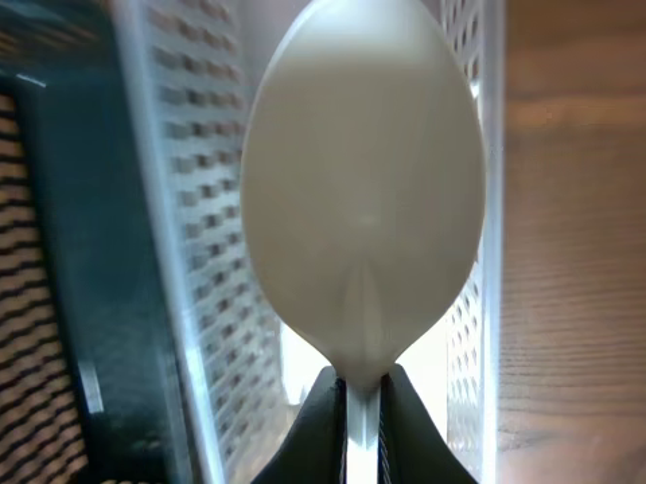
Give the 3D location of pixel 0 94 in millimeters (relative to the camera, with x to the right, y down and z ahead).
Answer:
(-168, -77, 239)

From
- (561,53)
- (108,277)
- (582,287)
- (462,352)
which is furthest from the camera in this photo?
(108,277)

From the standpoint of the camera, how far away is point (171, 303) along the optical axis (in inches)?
10.90

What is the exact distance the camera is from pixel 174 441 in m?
0.303

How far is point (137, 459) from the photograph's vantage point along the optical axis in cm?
31.1

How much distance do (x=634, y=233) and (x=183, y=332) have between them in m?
0.266

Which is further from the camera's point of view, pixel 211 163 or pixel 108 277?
pixel 108 277

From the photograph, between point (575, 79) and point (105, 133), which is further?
point (105, 133)

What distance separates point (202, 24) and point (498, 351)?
245mm

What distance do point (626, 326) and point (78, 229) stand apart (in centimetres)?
32.3

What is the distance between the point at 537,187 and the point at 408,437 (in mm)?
198

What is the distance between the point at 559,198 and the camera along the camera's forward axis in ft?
0.729

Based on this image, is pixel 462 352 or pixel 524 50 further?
pixel 462 352

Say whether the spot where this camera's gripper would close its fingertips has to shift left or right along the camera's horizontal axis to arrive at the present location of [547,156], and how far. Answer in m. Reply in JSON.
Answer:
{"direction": "right", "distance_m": 0.110}

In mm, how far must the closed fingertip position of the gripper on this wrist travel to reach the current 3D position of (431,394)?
190

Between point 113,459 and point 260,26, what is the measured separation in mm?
298

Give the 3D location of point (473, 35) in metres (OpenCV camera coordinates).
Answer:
(0.075, -0.103, 0.211)

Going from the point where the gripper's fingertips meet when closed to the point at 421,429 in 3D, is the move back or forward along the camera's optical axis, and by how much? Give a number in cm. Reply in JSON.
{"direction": "back", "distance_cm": 3.1}

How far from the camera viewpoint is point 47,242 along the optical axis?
26.8 centimetres

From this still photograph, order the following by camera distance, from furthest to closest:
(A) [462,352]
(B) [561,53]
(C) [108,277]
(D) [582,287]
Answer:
(C) [108,277] > (A) [462,352] > (D) [582,287] > (B) [561,53]

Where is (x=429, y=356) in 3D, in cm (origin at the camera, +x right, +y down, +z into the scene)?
(6.5, 6.9, 25.9)

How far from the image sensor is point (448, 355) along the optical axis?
25.6cm

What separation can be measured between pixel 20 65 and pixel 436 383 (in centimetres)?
29.2

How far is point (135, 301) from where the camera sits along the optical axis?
11.13 inches

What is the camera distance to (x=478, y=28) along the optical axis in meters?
0.209

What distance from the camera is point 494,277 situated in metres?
0.239

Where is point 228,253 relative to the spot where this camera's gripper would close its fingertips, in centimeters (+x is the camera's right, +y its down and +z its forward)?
(-6.2, -2.8, 16.6)
